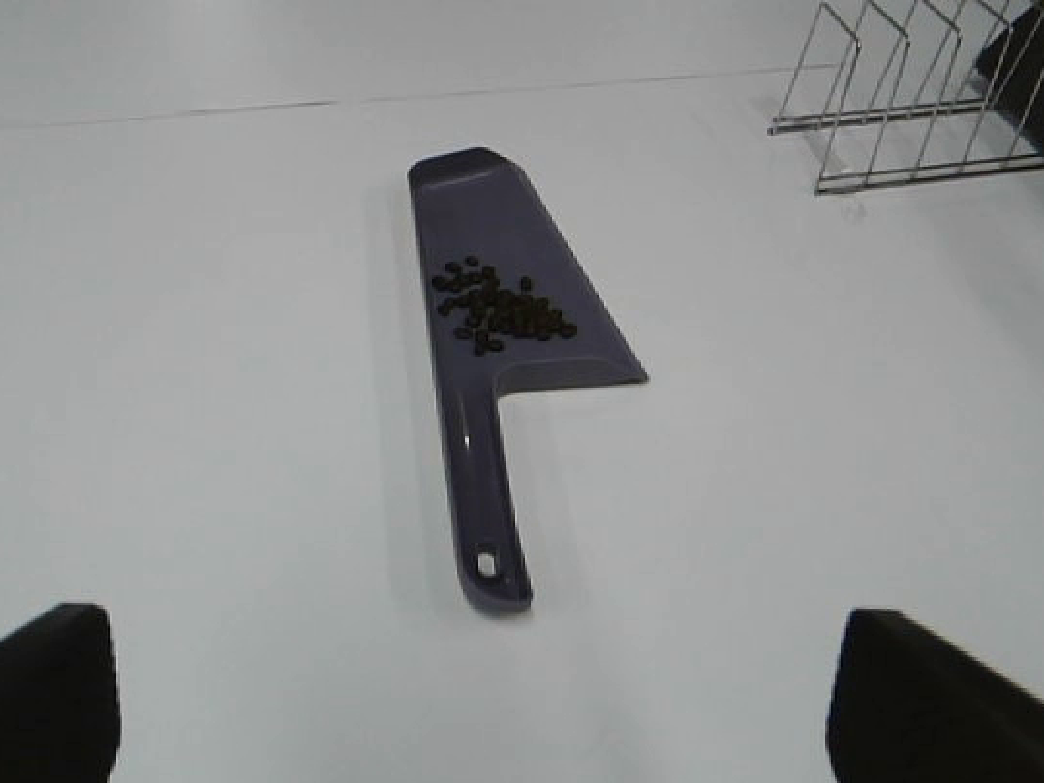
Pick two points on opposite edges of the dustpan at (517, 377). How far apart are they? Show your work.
Actual size ≈ 11.1 cm
Opposite edges: (435, 388), (637, 362)
Size in pixels = sqrt((637 - 435)^2 + (388 - 362)^2) = 204 px
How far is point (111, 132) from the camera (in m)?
0.66
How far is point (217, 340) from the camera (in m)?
0.52
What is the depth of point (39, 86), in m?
0.69
